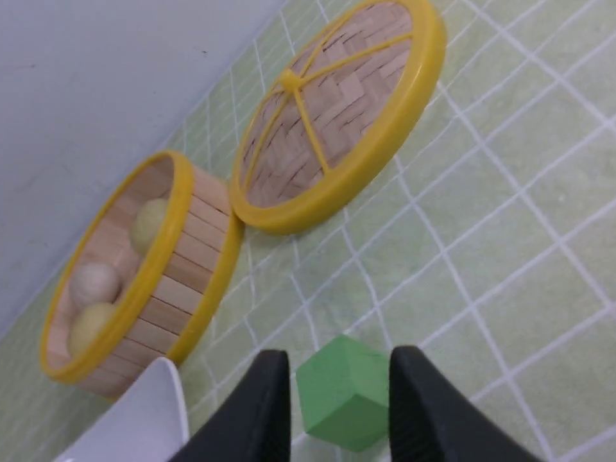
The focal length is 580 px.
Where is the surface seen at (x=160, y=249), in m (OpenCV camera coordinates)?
(-0.112, 0.014, 0.443)

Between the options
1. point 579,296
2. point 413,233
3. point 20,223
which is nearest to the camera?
point 579,296

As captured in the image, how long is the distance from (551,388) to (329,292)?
160mm

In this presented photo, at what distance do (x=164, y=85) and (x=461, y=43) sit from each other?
1.631ft

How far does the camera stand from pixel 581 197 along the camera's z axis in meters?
0.256

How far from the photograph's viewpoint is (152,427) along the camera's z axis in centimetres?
42.8

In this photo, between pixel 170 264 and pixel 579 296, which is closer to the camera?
pixel 579 296

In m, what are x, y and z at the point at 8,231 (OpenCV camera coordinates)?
(-0.454, 0.001, 0.892)

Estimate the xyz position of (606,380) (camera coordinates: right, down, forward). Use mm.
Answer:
(108, 54, 209)

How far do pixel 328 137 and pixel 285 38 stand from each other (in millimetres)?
299

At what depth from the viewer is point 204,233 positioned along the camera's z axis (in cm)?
47.1

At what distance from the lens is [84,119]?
796 millimetres

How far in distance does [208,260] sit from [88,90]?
16.73 inches

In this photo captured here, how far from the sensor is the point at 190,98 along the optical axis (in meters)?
0.798

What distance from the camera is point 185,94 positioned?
794 mm

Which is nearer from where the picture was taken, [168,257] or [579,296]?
[579,296]

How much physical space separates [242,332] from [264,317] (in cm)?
2.6

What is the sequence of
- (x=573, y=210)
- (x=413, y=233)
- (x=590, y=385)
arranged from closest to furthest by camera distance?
(x=590, y=385) < (x=573, y=210) < (x=413, y=233)

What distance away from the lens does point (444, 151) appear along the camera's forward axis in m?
0.340

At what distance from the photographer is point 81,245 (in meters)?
0.613

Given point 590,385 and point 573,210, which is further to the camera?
point 573,210

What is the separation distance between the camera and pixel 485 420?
3.38 inches

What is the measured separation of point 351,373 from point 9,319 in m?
0.922
